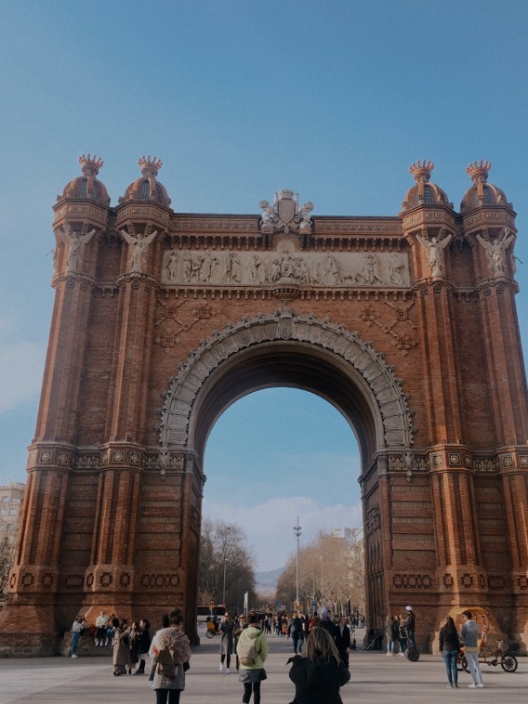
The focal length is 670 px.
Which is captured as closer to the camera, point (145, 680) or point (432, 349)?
point (145, 680)

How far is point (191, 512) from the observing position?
86.6ft

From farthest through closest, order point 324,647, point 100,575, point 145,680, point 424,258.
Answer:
point 424,258 → point 100,575 → point 145,680 → point 324,647

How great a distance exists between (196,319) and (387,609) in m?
13.2

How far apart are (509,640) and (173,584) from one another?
463 inches

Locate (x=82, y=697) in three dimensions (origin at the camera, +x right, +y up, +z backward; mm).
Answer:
(-3303, -6278, -12385)

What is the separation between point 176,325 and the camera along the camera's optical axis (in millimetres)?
27427

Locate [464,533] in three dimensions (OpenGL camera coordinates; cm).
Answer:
(714, -647, -2377)

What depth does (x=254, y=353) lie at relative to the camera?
27.6 m

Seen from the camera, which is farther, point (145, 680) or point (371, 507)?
point (371, 507)

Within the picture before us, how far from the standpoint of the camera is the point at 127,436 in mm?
24799

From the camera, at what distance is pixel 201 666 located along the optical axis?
64.1 feet

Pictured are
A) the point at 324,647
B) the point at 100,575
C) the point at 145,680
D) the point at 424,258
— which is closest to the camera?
the point at 324,647

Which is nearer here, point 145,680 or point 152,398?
point 145,680

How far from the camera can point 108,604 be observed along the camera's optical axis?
2281cm

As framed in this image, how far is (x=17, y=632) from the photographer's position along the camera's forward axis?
22.4 m

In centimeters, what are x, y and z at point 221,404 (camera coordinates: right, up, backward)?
(-195, -241, -3085)

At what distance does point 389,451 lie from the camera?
83.4ft

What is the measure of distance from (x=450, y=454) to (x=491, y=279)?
769cm

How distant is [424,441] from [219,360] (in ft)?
28.3

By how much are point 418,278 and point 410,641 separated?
13975 mm

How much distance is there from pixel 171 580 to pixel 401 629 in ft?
26.5

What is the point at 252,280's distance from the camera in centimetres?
2797
